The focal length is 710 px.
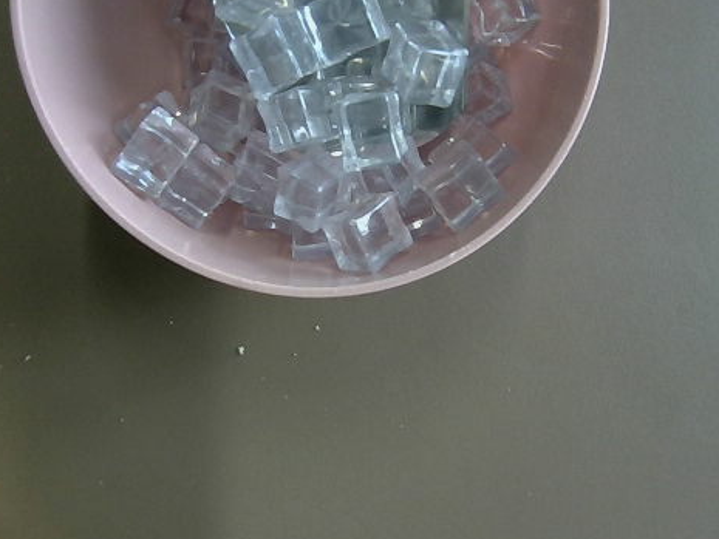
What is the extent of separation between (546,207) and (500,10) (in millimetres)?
99

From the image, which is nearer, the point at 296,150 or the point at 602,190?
the point at 296,150

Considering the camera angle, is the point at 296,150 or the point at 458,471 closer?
the point at 296,150

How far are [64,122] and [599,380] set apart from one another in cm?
26.3

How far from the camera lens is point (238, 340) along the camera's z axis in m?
0.34

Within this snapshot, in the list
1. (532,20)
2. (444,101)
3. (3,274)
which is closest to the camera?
(444,101)

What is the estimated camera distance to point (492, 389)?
0.35 metres

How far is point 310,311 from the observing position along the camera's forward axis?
34.1cm

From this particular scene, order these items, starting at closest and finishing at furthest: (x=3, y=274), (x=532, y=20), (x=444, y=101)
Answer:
(x=444, y=101), (x=532, y=20), (x=3, y=274)

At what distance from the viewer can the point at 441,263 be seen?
24.6 centimetres

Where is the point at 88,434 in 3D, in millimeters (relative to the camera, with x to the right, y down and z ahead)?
(-128, 78, 335)

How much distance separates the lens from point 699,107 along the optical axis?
35.0 cm

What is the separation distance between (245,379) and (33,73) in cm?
16.4

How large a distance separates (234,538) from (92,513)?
0.225ft

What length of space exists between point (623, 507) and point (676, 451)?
1.49 inches

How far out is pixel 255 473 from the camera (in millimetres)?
340

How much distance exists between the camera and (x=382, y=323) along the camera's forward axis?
34.3 cm

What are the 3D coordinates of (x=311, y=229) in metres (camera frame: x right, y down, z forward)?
(-0.018, -0.015, 0.268)

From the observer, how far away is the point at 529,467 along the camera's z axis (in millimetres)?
348

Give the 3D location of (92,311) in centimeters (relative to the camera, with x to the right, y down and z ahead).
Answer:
(-12.6, 2.0, 33.5)

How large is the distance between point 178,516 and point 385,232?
0.587 feet

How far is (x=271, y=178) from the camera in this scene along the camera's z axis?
0.28m

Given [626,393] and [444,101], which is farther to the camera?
[626,393]
